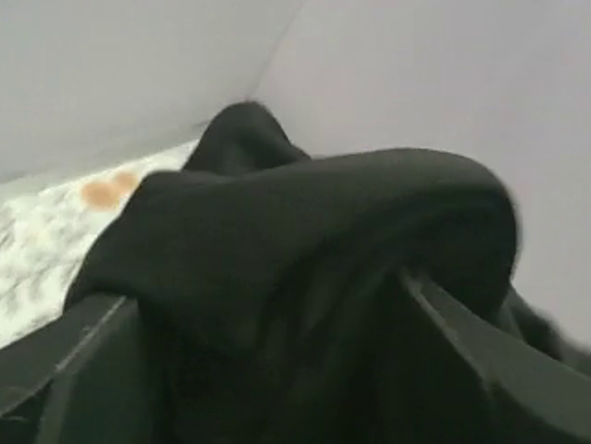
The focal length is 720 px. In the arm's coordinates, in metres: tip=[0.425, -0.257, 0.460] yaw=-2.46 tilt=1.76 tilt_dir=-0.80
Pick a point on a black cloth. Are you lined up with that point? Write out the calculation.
Black cloth: at (261, 252)
Where the gripper would land if lowered straight down: (274, 277)
Error right in the image ≈ -0.012 m
Error up in the image ≈ -0.016 m (as if seen from straight overhead; perspective puts the point's pixel above the landing spot)
Image right, in the arm's axes = (cos(yaw), sin(yaw)) = (cos(-2.46), sin(-2.46)) = (-0.777, -0.630)
Image up, in the arm's axes = (-sin(yaw), cos(yaw)) = (0.630, -0.777)
Move = error right × image right + error up × image up = -0.012 × (-0.777, -0.630) + (-0.016) × (0.630, -0.777) = (-0.001, 0.020) m
New position = tip + move = (0.425, -0.257) + (-0.001, 0.020) = (0.424, -0.237) m
Distance to move = √((-0.001)² + 0.020²) = 0.02002 m
Lined up (within 0.02 m)? 0.02002 ≥ 0.02, so no
